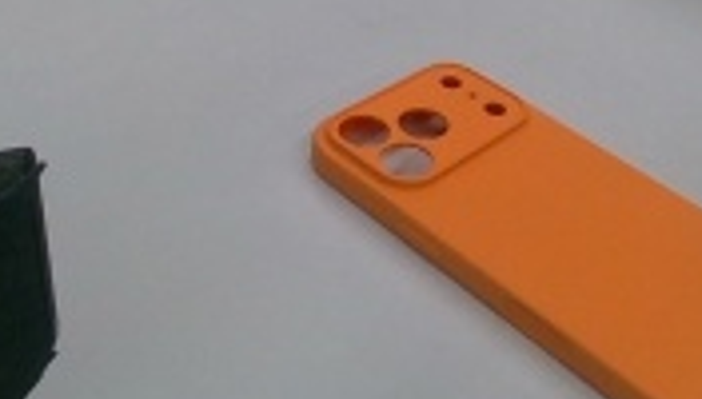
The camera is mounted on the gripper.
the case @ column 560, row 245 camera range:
25.4 cm
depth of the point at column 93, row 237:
25.8 cm
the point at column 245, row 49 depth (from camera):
33.6 cm
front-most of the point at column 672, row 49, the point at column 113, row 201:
the point at column 113, row 201
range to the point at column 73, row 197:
27.0 cm
